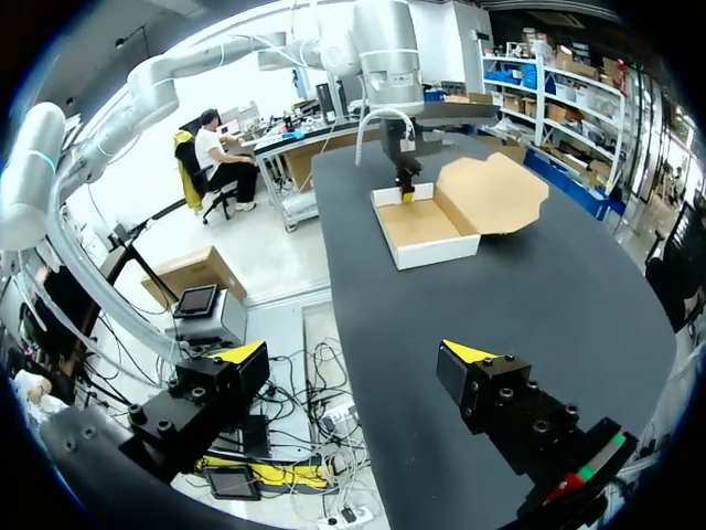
* **the box seen at (425, 225) compared to the point at (341, 404), nearer:** the box seen at (425, 225)
* **distance from camera to the point at (223, 294):** 100.3 cm
* **the point at (453, 204) or the point at (306, 95) farther away:** the point at (306, 95)
* **depth order the point at (370, 82) vs the point at (440, 75) - farther:** the point at (440, 75)
